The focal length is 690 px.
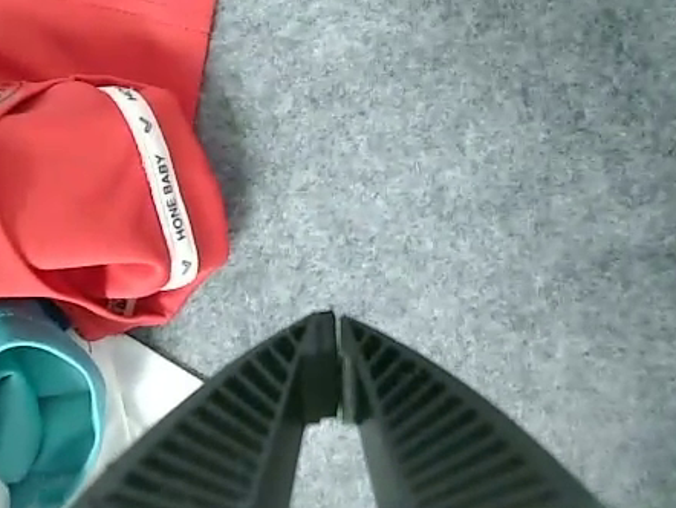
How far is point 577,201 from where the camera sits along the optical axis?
0.239 meters

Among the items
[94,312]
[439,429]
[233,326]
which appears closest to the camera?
[439,429]

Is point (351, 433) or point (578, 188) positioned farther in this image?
point (351, 433)

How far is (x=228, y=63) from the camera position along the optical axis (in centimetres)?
24.6

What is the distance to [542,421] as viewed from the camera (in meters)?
0.257

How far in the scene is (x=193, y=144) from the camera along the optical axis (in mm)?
221

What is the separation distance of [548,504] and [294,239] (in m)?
0.182

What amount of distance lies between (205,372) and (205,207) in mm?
79

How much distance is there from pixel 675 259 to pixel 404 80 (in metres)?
0.115

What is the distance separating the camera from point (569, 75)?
9.11 inches

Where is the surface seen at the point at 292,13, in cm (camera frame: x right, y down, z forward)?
(-1.6, -8.5, 24.1)

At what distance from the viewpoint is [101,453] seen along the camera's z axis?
272 millimetres

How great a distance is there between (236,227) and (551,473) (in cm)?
18.7

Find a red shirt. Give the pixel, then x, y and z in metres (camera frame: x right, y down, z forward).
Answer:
[45,166], at (-0.079, -0.024, 0.191)

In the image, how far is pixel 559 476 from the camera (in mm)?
85

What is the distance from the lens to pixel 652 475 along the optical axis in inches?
10.02

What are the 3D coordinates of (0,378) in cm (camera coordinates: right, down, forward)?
(-10.3, 3.8, 22.1)
